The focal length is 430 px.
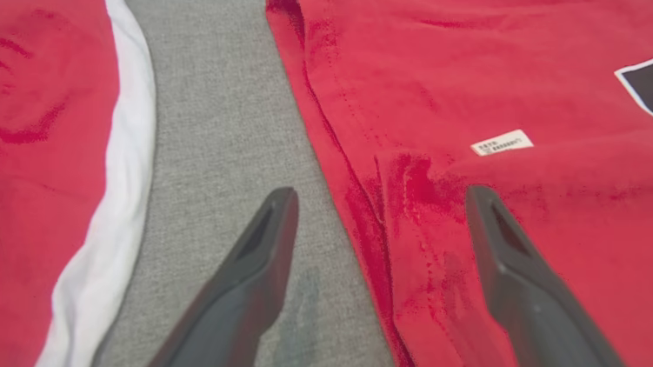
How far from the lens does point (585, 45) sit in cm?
19.3

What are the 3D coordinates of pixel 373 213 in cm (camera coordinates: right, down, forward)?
(1.7, 1.1, 15.0)

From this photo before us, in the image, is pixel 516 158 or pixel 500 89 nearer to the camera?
pixel 516 158

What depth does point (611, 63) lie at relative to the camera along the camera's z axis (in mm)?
186

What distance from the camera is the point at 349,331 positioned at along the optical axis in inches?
5.32

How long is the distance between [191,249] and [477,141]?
0.372 ft

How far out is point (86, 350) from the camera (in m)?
0.133

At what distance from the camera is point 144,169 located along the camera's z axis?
164mm

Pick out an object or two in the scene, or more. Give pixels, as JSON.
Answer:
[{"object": "jersey", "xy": [618, 124]}]

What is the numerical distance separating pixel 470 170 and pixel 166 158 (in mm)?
113

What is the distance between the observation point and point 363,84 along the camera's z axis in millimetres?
183

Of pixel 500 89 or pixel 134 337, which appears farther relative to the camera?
pixel 500 89

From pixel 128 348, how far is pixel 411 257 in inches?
3.52

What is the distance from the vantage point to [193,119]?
0.592 ft

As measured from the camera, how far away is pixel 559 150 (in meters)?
0.140

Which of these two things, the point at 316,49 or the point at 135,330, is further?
the point at 316,49

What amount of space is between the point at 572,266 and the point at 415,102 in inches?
3.49

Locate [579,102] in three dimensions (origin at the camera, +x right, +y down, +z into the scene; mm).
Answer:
(110, -35, 170)
